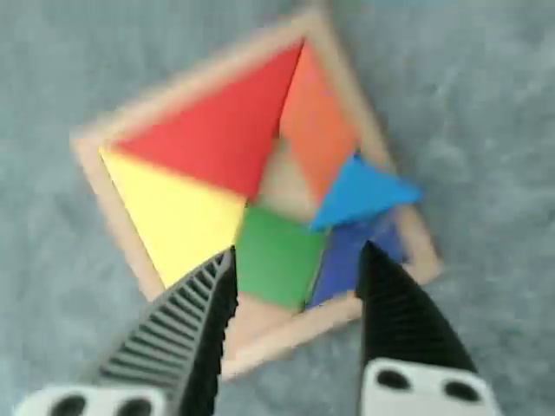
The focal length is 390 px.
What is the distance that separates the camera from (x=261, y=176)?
0.17 m

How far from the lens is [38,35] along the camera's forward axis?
18.0cm

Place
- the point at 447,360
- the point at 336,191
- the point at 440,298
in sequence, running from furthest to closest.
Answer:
1. the point at 440,298
2. the point at 336,191
3. the point at 447,360

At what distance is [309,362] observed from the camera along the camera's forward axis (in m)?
0.18

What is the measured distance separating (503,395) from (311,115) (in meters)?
0.15

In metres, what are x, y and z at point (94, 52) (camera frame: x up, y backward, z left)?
(0.071, -0.178, 0.082)

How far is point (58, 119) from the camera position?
0.18m

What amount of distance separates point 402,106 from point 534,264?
89 millimetres

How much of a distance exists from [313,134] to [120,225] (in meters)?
0.09

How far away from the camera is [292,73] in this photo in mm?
163

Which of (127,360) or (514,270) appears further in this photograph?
(514,270)

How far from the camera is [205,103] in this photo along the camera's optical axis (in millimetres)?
165

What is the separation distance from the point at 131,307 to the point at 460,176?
0.523 feet

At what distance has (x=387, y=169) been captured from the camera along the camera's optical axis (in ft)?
0.54

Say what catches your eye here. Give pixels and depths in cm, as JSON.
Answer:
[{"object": "green square", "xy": [277, 255], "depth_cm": 16.8}, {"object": "red triangle", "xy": [216, 130], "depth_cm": 16.6}, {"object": "light blue triangle", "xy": [360, 190], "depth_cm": 14.9}, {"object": "yellow triangle", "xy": [178, 213], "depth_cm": 16.9}, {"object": "square wooden tray", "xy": [118, 213], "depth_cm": 17.2}]

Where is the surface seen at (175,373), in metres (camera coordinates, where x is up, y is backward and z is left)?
(-0.033, -0.078, 0.020)

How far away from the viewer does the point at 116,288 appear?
184 millimetres
